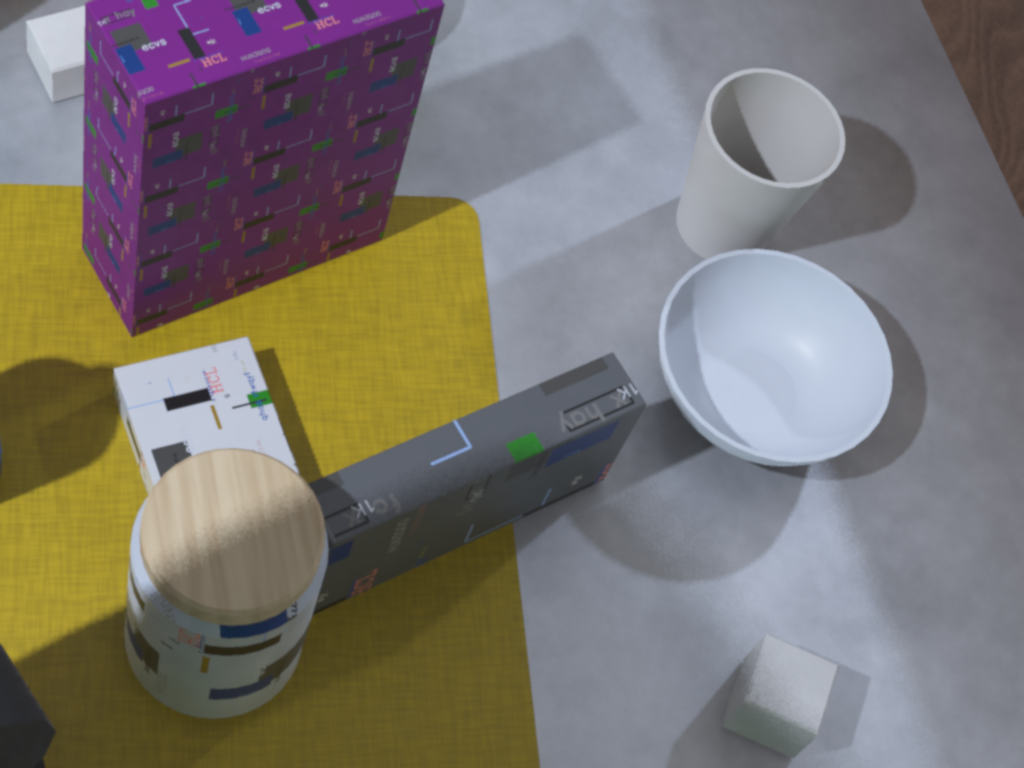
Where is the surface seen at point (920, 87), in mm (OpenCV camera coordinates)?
(267, -194, 1219)

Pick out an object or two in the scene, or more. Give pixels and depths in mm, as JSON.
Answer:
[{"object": "bowl", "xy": [774, 358], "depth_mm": 1089}, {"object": "cup", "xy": [766, 145], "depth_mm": 1108}]

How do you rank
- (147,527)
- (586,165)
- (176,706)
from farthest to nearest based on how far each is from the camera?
1. (586,165)
2. (176,706)
3. (147,527)

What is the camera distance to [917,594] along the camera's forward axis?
1.038 metres

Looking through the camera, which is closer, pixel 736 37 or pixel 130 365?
pixel 130 365

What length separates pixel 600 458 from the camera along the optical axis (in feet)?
3.248

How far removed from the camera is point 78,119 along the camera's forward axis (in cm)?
107.4

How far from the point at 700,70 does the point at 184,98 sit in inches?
17.37

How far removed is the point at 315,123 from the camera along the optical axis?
3.033ft

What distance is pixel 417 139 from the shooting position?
3.662 feet

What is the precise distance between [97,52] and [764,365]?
42.9 centimetres

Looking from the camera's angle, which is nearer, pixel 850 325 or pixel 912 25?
pixel 850 325

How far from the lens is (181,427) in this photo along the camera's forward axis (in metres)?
0.963

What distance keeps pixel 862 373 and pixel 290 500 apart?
381 mm

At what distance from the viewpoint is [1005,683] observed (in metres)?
1.022

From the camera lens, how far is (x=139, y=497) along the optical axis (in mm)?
969

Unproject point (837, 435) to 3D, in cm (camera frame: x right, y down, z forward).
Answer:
(18.3, 2.9, 104.8)

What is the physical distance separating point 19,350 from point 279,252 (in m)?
0.148
